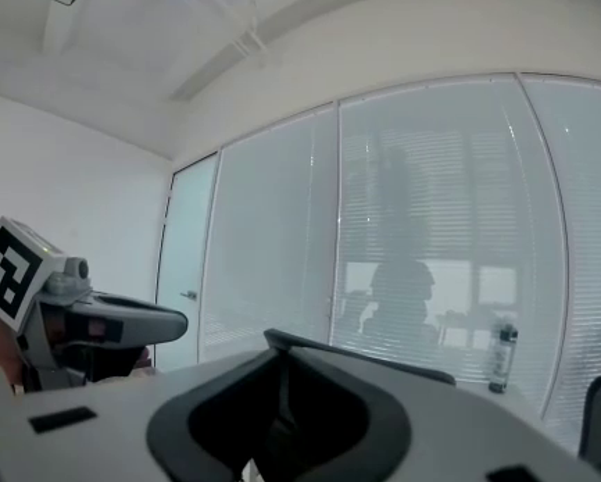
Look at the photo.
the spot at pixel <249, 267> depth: 138 cm
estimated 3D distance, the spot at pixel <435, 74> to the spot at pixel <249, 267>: 167 cm
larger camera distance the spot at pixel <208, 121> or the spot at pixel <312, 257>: The spot at pixel <208, 121>
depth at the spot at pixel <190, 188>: 203 cm
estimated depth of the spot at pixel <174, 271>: 194 cm
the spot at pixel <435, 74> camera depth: 92 cm
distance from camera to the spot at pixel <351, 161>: 112 cm
